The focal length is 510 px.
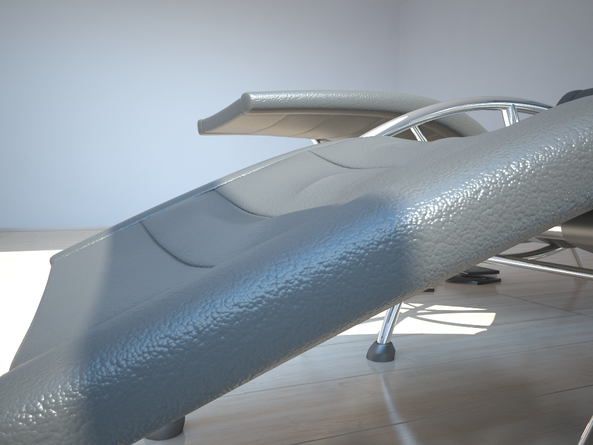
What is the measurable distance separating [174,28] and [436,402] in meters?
5.62

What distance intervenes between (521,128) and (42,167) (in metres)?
5.78

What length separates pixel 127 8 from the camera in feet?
18.4

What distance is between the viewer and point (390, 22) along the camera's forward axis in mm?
6860

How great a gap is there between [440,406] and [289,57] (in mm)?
5821

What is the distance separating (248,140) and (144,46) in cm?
155

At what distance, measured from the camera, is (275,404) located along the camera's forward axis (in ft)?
3.51

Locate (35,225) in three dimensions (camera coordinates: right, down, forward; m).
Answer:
(-2.74, 0.03, 5.38)

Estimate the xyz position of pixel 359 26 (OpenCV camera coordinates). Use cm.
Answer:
(82, -255, 669)

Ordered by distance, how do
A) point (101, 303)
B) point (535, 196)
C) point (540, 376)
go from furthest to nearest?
point (540, 376), point (101, 303), point (535, 196)

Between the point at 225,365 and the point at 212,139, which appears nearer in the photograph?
the point at 225,365

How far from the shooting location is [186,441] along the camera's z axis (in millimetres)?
911

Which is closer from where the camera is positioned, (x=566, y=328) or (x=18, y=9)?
(x=566, y=328)

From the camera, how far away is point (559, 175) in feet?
1.00

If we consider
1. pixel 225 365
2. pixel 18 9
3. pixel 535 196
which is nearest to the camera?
pixel 225 365

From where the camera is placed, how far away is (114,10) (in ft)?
18.2

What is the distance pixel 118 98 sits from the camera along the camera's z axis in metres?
5.62

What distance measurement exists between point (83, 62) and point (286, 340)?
19.5 ft

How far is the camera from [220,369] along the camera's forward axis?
252 millimetres

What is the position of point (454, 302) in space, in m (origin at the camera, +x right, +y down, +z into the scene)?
(0.64, 0.32, 2.07)

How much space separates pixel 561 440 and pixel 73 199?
5.44 meters

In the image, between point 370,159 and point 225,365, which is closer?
point 225,365

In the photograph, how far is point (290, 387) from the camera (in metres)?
1.16
